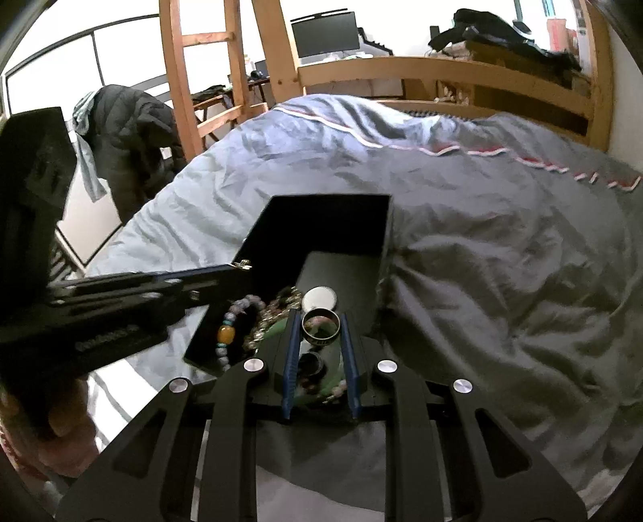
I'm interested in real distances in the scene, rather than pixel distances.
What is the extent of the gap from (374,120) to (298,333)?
463 mm

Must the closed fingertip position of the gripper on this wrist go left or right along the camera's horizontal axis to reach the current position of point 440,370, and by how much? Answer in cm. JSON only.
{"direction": "right", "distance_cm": 8.4}

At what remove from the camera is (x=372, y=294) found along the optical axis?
0.22 m

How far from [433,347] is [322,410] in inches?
3.63

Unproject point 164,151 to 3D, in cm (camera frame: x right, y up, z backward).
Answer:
(-88.5, 61.1, -110.0)

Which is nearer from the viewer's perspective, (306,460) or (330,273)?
(306,460)

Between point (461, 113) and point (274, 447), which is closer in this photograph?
point (274, 447)

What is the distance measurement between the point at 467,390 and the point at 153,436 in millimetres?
96

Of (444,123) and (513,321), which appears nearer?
(513,321)

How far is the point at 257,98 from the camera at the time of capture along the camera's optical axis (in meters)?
1.70

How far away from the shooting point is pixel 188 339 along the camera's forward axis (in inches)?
8.21

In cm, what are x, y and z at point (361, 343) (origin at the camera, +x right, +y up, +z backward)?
(1.6, -3.3, -9.5)

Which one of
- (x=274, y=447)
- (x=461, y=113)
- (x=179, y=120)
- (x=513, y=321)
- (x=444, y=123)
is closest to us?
(x=274, y=447)

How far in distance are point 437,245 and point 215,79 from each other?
2.47 metres

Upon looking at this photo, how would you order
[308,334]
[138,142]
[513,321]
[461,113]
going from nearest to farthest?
[308,334] → [513,321] → [461,113] → [138,142]

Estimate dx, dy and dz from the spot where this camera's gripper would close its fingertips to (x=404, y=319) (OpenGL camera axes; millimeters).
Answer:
(64, -10, -56)

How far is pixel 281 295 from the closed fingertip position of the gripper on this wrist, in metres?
0.11

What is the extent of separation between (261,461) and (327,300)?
0.481 feet

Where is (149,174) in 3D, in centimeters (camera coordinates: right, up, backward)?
(-91.2, 45.2, -102.5)

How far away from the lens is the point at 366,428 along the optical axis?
14.1 cm

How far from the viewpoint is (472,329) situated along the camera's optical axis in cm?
16.1

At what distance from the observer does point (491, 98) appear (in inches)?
20.36

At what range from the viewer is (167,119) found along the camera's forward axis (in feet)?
2.77

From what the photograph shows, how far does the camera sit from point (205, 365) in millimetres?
151

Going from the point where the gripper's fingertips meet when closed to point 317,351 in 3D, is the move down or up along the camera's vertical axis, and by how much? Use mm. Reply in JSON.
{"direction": "down", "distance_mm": 35}

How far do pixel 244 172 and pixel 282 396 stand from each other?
1.151 ft

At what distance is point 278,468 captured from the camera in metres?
0.12
